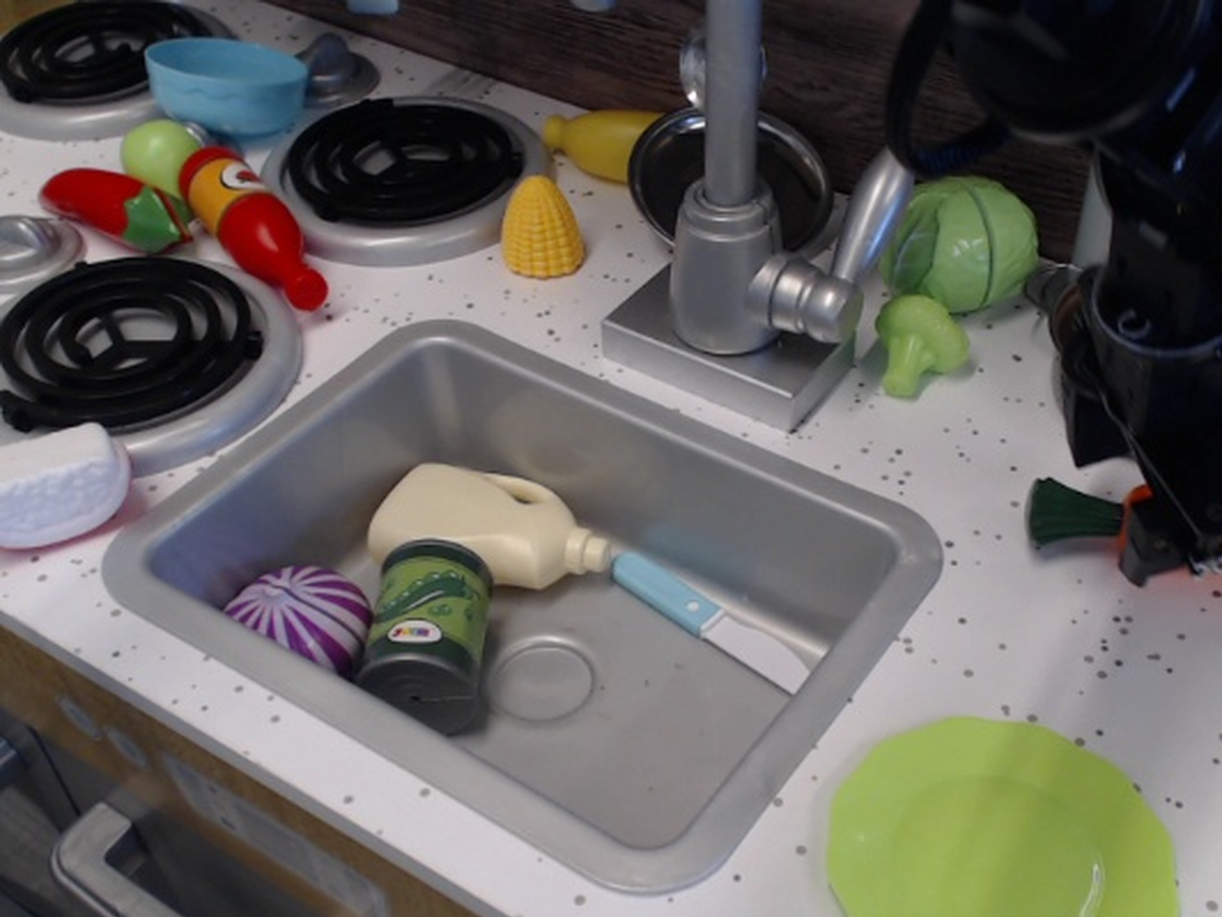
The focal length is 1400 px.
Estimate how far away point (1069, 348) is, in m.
0.449
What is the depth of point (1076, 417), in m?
0.465
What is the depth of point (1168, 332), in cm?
37.2
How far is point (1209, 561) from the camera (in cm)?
40.7
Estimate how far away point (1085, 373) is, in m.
0.445
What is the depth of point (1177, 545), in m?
0.420
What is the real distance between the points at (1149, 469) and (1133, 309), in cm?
6.8
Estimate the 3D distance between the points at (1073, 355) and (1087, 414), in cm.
2.6
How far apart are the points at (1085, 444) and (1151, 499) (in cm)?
6.5
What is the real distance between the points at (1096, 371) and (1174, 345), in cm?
7.5
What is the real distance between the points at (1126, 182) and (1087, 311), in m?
0.097
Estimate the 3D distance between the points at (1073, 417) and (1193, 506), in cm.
8.2
